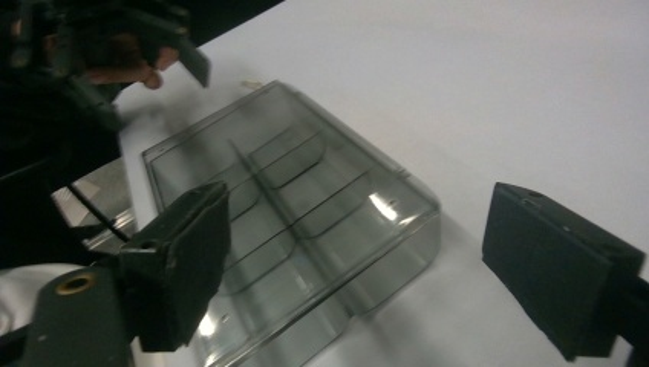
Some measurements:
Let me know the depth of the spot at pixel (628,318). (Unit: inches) 2.4 in
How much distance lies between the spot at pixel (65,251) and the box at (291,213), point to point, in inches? 13.4 in
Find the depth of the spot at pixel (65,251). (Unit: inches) 15.8 in
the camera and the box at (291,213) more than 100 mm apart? yes
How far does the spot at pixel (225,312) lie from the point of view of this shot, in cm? 20.2 cm
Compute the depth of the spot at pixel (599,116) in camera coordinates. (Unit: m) 0.219 m
